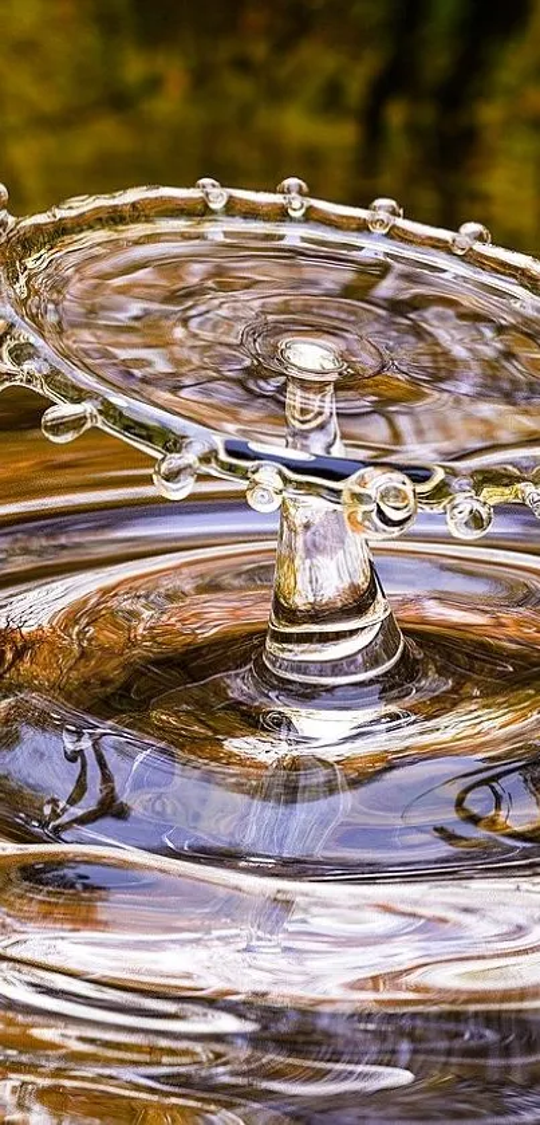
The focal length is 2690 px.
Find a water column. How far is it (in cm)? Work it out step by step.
Location: (328, 549)
Edges: (315, 339), (336, 683)
Size in pixels = √((336 − 315)² + (683 − 339)²) = 345 px
Actual size ≈ 2.1 cm
Depth = focal length × actual size ÷ size in pixels = 2690 × 2.1 ÷ 345 = 16.4 cm
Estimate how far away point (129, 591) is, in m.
0.189
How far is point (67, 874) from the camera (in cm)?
14.6
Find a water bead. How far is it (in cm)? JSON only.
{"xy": [379, 503], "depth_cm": 14.2}
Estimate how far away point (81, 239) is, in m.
0.175
